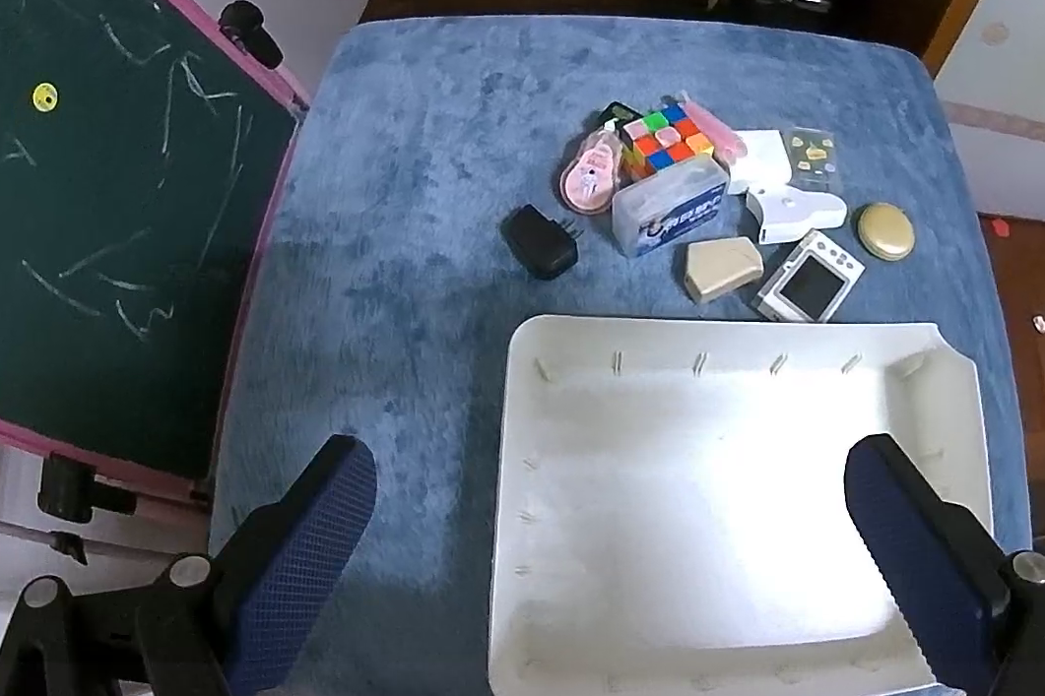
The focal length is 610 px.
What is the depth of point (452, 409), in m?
0.42
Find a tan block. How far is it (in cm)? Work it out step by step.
Position in the image: (723, 268)
Opposite edges: (681, 275), (763, 263)
Size in pixels = √((763 - 681)² + (275 - 263)²) = 83 px
Real size ≈ 6.4 cm
Depth = focal length × real size / size in pixels = 610 × 6.4 / 83 = 47.0 cm
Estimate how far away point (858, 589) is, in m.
0.37
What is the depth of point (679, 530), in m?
0.39
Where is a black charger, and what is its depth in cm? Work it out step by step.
Position in the image: (541, 243)
Opposite edges: (511, 210), (566, 271)
Size in pixels = √((566 - 511)² + (271 - 210)²) = 82 px
Real size ≈ 6.6 cm
Depth = focal length × real size / size in pixels = 610 × 6.6 / 82 = 49.1 cm
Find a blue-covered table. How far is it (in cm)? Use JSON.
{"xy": [425, 167], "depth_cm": 51.6}
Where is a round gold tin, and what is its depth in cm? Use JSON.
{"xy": [885, 231], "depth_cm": 47.9}
